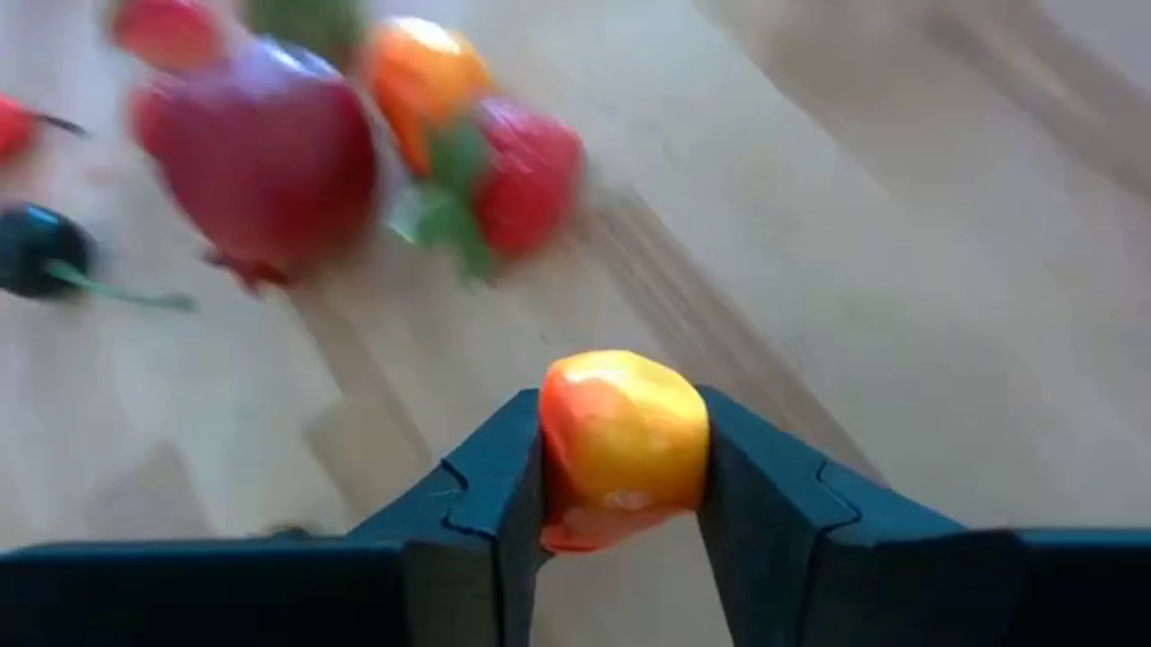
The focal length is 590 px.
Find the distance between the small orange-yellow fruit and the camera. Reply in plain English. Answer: 8.6 centimetres.
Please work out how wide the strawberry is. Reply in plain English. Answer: Probably around 3.0 centimetres.
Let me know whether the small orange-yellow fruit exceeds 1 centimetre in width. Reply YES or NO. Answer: YES
